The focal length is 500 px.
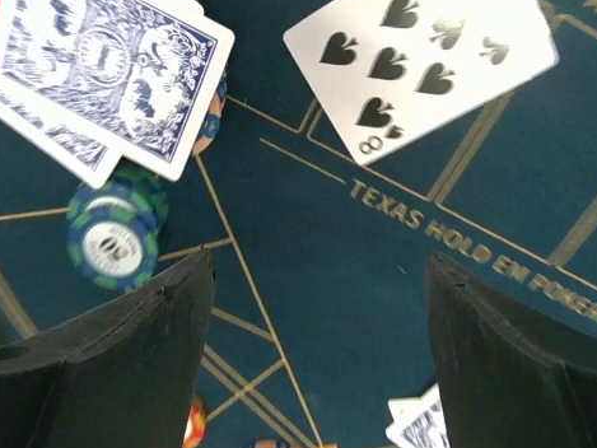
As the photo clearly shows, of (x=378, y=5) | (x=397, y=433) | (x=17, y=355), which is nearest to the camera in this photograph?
(x=17, y=355)

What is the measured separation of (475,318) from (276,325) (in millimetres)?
164

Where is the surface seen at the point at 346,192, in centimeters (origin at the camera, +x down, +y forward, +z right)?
(-1.4, 21.9, 2.1)

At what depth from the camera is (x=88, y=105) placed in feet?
0.645

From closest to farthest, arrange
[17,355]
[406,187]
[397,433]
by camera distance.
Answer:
[17,355]
[406,187]
[397,433]

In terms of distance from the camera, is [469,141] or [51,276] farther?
[51,276]

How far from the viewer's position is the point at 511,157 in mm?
202

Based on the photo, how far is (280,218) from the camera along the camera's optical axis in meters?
0.229

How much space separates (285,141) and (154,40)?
65 mm

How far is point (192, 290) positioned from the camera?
12.9 cm

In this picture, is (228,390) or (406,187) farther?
(228,390)

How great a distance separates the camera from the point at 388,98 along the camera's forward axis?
19.9 cm

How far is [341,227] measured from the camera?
22.6cm

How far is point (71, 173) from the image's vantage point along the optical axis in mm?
233

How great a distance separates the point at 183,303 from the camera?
12.1cm

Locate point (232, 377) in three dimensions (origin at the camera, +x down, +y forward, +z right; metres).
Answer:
(0.081, 0.272, -0.035)

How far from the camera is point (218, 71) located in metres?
0.181

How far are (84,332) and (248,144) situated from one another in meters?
0.139

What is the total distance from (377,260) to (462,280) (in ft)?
0.374

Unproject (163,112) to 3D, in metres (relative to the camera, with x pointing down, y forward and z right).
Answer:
(-0.043, 0.192, -0.052)

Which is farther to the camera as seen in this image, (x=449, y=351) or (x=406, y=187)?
(x=406, y=187)

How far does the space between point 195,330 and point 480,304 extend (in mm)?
73

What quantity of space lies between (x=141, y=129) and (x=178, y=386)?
113mm
